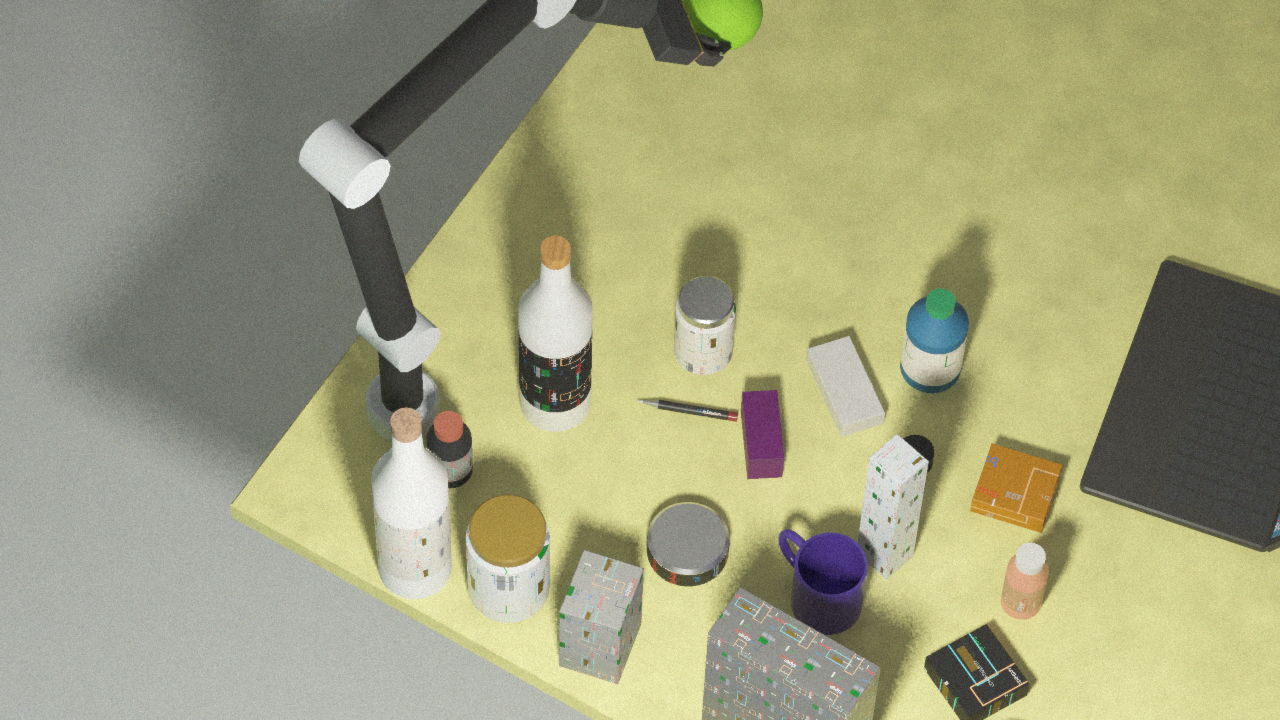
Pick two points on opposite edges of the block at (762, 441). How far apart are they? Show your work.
Actual size ≈ 9.2 cm
Endpoints: (758, 391), (766, 477)
Apparent size = √((766 − 758)² + (477 − 391)²) = 86 px
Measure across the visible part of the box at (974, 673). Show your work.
Actual size ≈ 8.5 cm
Endpoints: (952, 642), (1000, 709)
Apparent size = √((1000 − 952)² + (709 − 642)²) = 82 px
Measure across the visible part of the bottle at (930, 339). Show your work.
Actual size ≈ 6.3 cm
Endpoints: (904, 335), (964, 345)
Apparent size = √((964 − 904)² + (345 − 335)²) = 61 px
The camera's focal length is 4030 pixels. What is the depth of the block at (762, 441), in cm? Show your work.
Depth = focal length × actual size / apparent size = 4030 × 9.2 / 86 = 431.1 cm
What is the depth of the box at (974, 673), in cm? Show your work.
Depth = focal length × actual size / apparent size = 4030 × 8.5 / 82 = 417.7 cm
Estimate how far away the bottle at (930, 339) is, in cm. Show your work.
Depth = focal length × actual size / apparent size = 4030 × 6.3 / 61 = 416.2 cm
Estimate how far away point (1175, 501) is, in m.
4.209
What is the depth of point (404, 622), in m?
4.893
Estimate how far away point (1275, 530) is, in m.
4.180
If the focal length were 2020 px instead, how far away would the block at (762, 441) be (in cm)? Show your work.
Depth = focal length × actual size / apparent size = 2020 × 9.2 / 86 = 216.1 cm
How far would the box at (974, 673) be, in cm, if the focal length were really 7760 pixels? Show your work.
Depth = focal length × actual size / apparent size = 7760 × 8.5 / 82 = 804.4 cm
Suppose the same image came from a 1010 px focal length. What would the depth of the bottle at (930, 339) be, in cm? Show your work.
Depth = focal length × actual size / apparent size = 1010 × 6.3 / 61 = 104.3 cm
